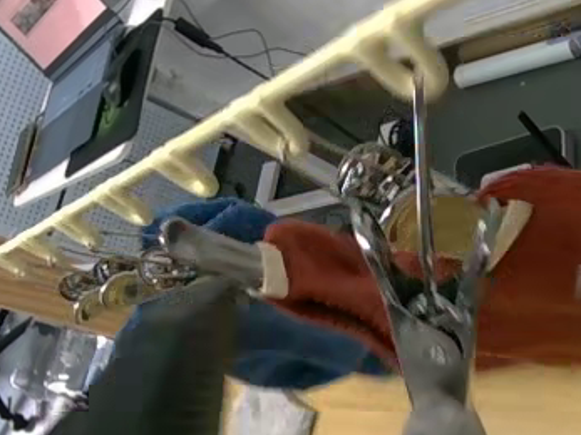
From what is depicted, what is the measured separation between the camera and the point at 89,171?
1.106 metres

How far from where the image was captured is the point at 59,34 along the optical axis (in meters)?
1.345

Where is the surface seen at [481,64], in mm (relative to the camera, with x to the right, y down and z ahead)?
(368, -297, 1233)

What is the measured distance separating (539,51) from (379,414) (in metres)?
0.967

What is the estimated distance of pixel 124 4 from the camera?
49.87 inches

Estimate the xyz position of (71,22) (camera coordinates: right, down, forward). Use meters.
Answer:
(-0.423, -0.378, 1.303)

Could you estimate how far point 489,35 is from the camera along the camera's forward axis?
1.216 metres

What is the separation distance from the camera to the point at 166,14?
1099 millimetres

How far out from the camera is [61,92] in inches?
54.75

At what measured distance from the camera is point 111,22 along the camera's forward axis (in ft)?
4.099

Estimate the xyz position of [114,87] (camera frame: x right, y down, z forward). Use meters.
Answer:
(-0.297, -0.221, 1.141)

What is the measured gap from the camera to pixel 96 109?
3.859 ft

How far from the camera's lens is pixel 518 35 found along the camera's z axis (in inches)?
46.92
